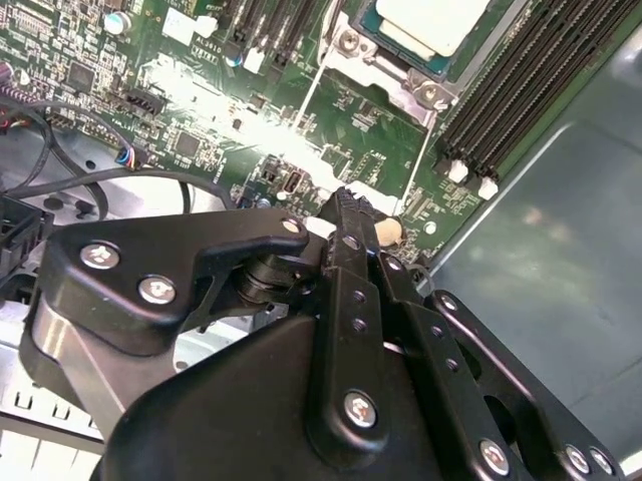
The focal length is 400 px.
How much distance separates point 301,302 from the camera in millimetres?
113

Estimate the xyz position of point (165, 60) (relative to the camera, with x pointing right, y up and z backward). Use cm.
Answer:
(-7.4, 8.6, -19.1)

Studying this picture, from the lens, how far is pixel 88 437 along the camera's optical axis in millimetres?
222

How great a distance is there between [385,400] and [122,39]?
19.9 cm

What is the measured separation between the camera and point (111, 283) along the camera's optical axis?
0.217 ft

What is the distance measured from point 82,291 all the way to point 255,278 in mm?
49

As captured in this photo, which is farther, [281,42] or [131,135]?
[131,135]

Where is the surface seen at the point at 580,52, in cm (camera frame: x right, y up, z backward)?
(12.4, 8.9, -18.7)

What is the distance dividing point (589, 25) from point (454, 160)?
0.082 m

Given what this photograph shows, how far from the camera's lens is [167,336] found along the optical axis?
6.9 cm

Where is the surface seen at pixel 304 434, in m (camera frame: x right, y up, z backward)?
(-0.002, -0.030, -0.061)

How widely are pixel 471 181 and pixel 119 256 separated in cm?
18.0

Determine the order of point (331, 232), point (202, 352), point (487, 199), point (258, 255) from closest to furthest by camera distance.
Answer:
1. point (258, 255)
2. point (331, 232)
3. point (202, 352)
4. point (487, 199)

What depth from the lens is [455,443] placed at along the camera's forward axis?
0.216 ft

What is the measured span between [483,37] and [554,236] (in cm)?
9.7

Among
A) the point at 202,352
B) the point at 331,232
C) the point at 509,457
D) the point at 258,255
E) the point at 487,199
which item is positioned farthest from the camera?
the point at 487,199

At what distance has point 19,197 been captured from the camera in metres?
0.208

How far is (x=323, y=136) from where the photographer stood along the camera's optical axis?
21.2cm

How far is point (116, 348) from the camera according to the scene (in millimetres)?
67

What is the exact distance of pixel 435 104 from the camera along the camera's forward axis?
0.646 ft

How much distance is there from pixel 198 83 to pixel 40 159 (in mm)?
95

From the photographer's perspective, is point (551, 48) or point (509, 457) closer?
point (509, 457)

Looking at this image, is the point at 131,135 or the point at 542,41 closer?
the point at 542,41
